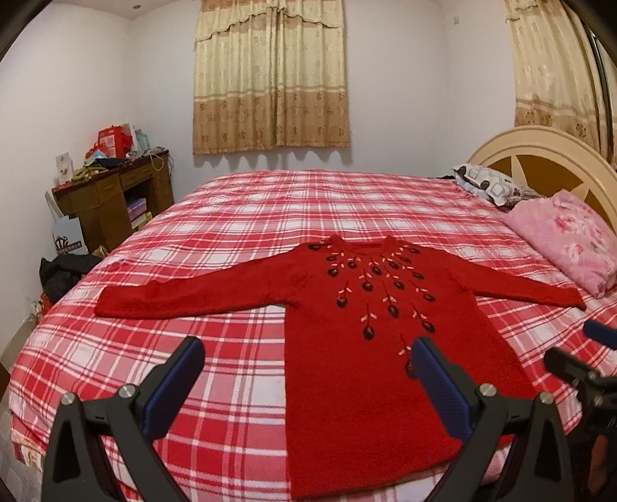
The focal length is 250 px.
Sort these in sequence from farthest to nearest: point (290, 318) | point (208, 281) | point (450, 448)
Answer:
point (208, 281) → point (290, 318) → point (450, 448)

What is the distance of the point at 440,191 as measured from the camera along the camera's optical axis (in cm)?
116.9

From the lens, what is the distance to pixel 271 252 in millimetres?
572

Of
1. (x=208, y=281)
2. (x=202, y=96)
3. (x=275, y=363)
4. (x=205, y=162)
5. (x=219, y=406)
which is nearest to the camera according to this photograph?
(x=219, y=406)

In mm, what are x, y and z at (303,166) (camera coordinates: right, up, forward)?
(-49, 813, 2282)

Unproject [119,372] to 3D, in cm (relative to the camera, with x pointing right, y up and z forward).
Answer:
(-27.6, -17.1, 24.5)

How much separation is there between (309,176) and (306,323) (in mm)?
1100

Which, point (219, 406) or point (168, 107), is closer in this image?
point (219, 406)

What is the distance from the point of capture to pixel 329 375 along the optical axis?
0.914 ft

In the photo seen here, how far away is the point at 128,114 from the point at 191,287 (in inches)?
110.23

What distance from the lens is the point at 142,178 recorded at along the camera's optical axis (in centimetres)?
174.7

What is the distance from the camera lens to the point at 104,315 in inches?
13.05

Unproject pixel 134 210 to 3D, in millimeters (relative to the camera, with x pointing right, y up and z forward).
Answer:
(-1506, 382, 1730)

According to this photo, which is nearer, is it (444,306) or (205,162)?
(444,306)

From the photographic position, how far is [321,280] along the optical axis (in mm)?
458

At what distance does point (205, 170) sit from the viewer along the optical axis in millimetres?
2271

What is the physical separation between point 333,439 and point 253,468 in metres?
0.093

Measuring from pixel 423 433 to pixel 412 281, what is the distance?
30.2 centimetres

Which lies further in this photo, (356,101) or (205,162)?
(205,162)

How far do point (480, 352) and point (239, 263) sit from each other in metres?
0.487

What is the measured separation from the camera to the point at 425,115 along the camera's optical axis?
1978 mm

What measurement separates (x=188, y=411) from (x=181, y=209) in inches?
32.09

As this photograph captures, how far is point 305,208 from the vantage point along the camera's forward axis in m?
0.844
